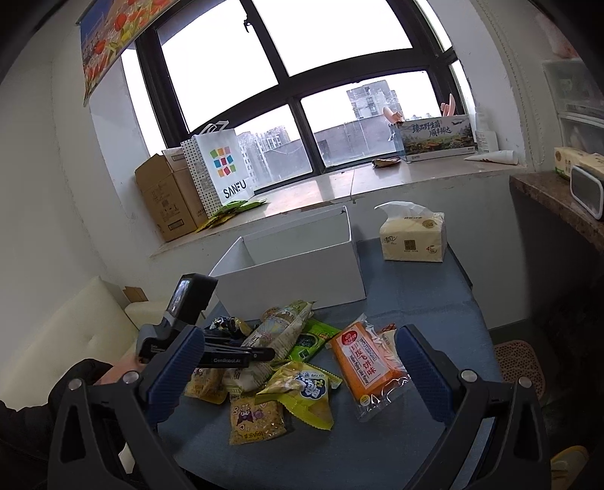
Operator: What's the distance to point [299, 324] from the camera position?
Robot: 36.4cm
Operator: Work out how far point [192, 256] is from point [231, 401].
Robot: 66.5cm
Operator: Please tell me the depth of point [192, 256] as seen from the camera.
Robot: 82.6cm
